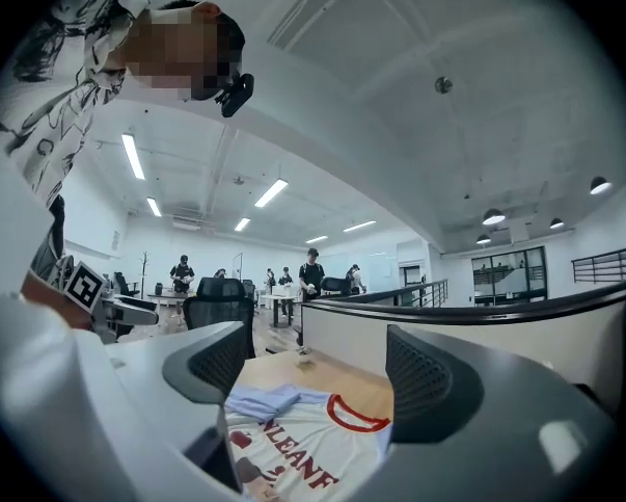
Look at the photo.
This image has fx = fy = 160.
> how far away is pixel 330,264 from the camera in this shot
around 5.65 m
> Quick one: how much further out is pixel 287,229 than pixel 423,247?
around 1.87 m
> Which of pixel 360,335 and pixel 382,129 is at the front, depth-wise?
pixel 360,335
